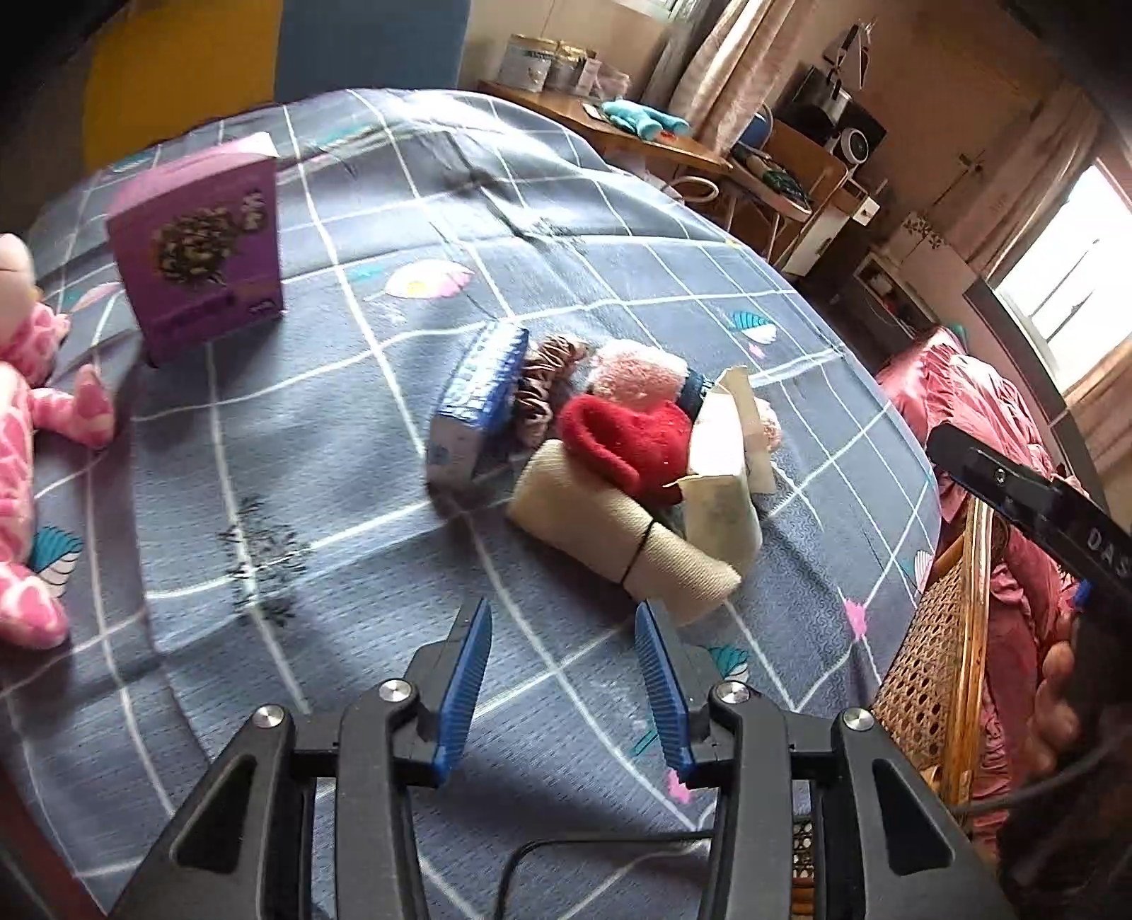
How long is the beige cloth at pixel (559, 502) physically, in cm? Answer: I'd guess 10.4 cm.
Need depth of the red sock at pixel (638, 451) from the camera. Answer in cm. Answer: The red sock at pixel (638, 451) sits about 19.8 cm away.
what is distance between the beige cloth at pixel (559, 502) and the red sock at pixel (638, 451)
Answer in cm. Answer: Approximately 4.3 cm.
